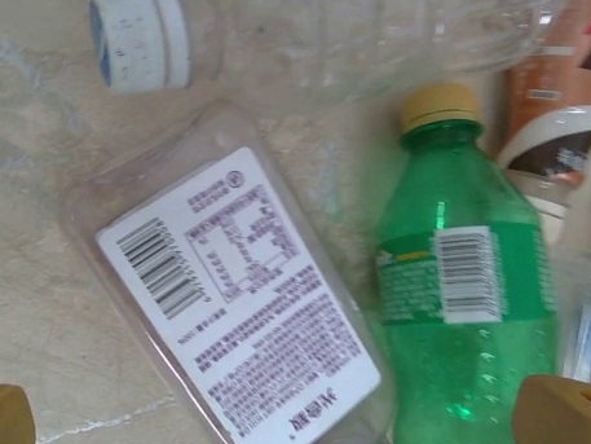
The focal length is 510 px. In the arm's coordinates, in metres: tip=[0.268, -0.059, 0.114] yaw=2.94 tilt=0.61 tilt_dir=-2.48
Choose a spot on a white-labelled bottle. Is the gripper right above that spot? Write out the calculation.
White-labelled bottle: pixel (243, 326)
Where the gripper would land: (183, 335)
Error right in the image ~ 0.019 m
Error up in the image ~ 0.002 m
Image right, in the arm's axes = (cos(yaw), sin(yaw)) = (cos(2.94), sin(2.94)) = (-0.980, 0.200)
Image up, in the arm's axes = (-sin(yaw), cos(yaw)) = (-0.200, -0.980)
Move = error right * image right + error up * image up = 0.019 * (-0.980, 0.200) + 0.002 * (-0.200, -0.980) = (-0.019, 0.002) m
New position = tip + move = (0.268, -0.059) + (-0.019, 0.002) = (0.249, -0.057) m
Length of the move = sqrt((-0.019)**2 + 0.002**2) = 0.019 m
Lined up (within 0.02 m)? 0.019 < 0.02, so yes
